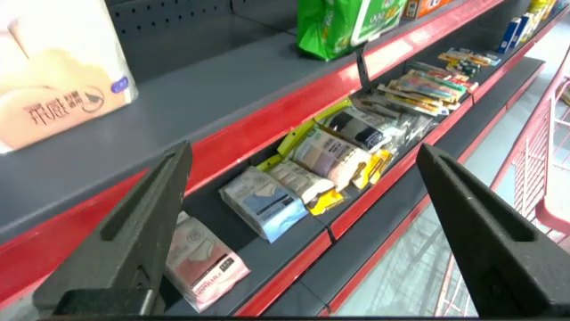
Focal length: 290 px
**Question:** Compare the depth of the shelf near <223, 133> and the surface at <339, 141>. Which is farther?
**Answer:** The surface at <339, 141> is further away.

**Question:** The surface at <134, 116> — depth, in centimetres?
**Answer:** Estimated at 30.4 centimetres.

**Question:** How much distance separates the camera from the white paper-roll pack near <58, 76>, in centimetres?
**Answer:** The depth is 26.1 centimetres.

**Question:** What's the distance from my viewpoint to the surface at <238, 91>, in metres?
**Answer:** About 0.332 metres from the camera.

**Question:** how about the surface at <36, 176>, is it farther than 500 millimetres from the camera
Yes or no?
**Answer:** no

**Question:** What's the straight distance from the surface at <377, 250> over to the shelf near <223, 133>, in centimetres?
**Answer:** Looks like 89.6 centimetres.

